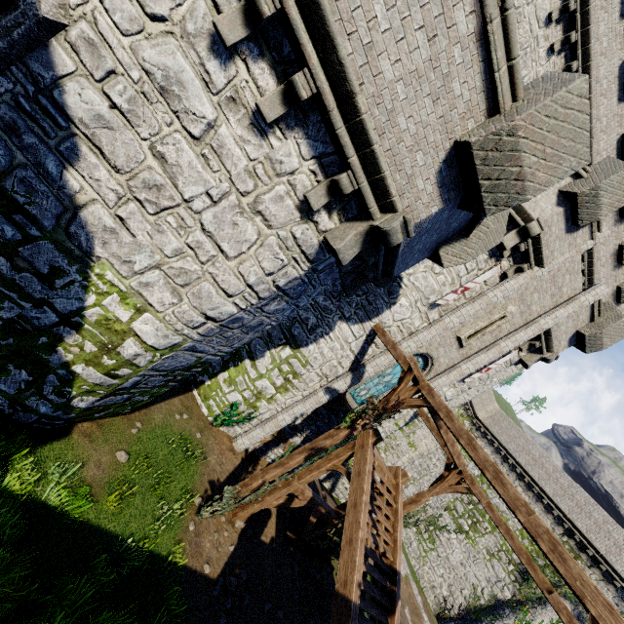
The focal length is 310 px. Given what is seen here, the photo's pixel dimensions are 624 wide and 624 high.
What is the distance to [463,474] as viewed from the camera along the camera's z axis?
12156 millimetres

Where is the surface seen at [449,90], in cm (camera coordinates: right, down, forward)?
(212, -341, 480)

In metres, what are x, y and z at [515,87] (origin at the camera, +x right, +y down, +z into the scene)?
(3.25, -3.59, 4.98)

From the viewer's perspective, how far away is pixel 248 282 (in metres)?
6.01

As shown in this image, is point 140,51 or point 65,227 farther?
point 65,227

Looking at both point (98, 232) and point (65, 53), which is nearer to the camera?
point (65, 53)

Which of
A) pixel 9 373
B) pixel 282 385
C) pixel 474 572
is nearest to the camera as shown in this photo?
pixel 9 373

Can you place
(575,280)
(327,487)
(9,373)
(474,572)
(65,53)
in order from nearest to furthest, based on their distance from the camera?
(65,53) < (9,373) < (575,280) < (327,487) < (474,572)

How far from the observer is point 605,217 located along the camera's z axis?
16.2 m

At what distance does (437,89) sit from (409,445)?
1481 inches

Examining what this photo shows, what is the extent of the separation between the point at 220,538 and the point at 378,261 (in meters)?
9.49

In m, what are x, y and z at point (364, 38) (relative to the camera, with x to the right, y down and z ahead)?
(0.71, -3.72, 4.24)

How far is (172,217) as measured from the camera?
5195 millimetres

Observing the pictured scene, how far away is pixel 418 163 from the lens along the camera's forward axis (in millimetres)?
5238

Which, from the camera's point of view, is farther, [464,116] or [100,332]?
[100,332]

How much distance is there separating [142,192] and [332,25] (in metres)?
3.58

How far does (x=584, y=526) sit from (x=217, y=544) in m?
31.0

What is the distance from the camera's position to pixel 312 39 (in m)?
4.23

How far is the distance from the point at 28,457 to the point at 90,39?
23.7 ft

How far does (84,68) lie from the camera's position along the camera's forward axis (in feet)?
13.6

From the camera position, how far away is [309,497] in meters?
10.9

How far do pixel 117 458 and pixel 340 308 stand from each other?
8.45 meters

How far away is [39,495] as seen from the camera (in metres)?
5.92
